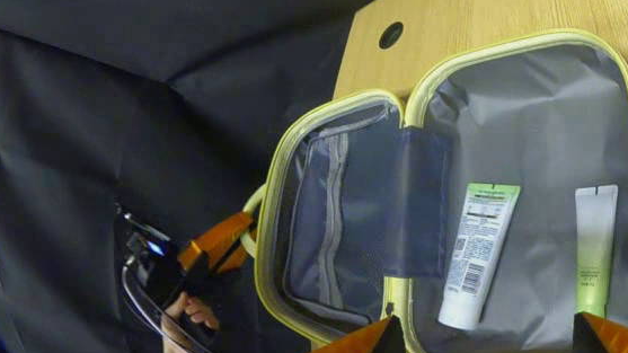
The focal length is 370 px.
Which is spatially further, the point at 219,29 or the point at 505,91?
the point at 219,29

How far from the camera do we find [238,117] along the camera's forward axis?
87.7cm

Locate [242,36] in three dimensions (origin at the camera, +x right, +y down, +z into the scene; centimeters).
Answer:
(-17.2, -31.0, 69.8)

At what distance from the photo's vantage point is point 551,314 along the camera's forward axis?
217mm

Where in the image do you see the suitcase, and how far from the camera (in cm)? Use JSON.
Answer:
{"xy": [531, 205], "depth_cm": 26.4}

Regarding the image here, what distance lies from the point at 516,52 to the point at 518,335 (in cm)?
27.1

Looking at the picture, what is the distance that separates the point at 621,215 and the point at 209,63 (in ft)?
2.56

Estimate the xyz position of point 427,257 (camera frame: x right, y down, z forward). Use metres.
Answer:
(0.098, 0.083, 0.306)

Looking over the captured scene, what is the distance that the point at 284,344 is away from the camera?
0.88 meters

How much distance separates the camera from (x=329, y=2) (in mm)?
617

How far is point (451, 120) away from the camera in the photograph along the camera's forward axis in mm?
348

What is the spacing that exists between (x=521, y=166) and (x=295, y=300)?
0.35m

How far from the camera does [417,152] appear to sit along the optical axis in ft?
1.07

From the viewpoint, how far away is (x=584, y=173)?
0.23 meters

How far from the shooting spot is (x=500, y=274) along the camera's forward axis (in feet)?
0.89

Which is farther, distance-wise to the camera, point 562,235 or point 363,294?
point 363,294

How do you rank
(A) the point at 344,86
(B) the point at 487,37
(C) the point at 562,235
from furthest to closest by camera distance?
(A) the point at 344,86
(B) the point at 487,37
(C) the point at 562,235

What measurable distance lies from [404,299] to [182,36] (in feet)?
2.28
